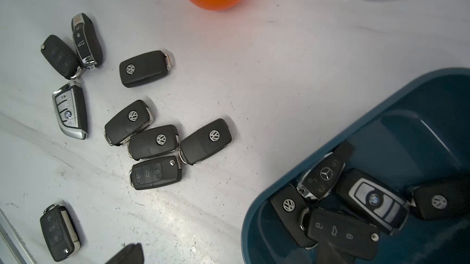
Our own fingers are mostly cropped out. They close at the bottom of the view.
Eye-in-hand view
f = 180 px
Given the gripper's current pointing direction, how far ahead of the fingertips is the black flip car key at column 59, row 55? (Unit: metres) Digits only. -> 0.222
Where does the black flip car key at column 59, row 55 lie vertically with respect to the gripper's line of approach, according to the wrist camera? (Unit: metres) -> up 0.084
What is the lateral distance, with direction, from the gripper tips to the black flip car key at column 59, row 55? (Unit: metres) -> left 0.240
